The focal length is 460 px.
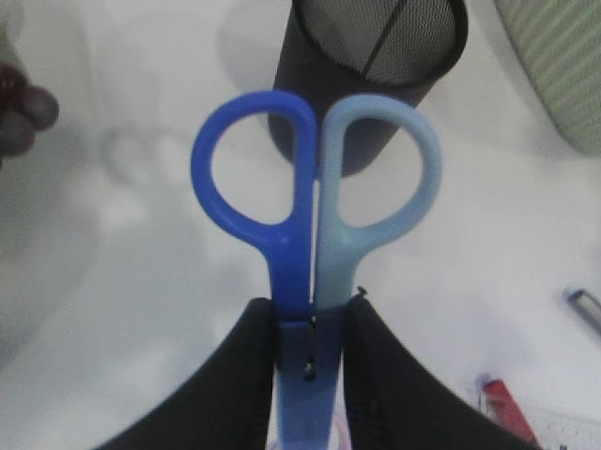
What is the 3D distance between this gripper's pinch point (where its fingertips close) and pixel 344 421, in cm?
15.2

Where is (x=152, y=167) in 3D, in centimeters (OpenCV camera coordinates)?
(-8.8, -2.5, 27.5)

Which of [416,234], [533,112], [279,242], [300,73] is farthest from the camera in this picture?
[533,112]

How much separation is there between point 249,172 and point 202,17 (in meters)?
0.115

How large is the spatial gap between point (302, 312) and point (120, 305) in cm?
16.9

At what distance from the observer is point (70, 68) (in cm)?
28.5

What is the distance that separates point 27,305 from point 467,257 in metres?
0.253

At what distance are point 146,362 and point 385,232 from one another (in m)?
0.183

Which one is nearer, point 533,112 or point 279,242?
point 279,242

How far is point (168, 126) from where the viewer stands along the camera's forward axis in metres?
0.285

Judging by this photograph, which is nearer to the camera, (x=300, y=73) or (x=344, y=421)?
(x=300, y=73)

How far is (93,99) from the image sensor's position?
281 millimetres

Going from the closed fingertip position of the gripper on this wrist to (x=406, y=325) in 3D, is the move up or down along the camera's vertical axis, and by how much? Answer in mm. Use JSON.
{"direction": "down", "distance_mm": 33}

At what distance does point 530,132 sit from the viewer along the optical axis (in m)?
0.333

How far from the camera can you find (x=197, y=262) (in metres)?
0.263

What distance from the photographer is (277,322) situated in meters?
0.111

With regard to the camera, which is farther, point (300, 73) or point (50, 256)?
point (50, 256)

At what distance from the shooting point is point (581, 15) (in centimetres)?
27.9

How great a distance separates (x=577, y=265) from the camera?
30.6 centimetres

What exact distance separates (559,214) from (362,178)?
13.8cm

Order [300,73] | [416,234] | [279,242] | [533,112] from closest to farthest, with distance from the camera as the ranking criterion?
[279,242] < [300,73] < [416,234] < [533,112]

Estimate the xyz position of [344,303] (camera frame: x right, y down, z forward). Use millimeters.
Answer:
(11, 23, 113)

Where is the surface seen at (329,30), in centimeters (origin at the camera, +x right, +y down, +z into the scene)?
(1.6, -10.0, 25.7)

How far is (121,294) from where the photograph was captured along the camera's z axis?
0.250 meters

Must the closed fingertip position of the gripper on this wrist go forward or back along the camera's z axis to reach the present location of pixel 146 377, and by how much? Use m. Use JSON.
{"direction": "forward", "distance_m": 0.120}

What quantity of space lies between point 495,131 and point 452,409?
29.3cm

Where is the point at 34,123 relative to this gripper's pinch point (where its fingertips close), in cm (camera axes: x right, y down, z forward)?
(-11.3, -7.1, 7.3)
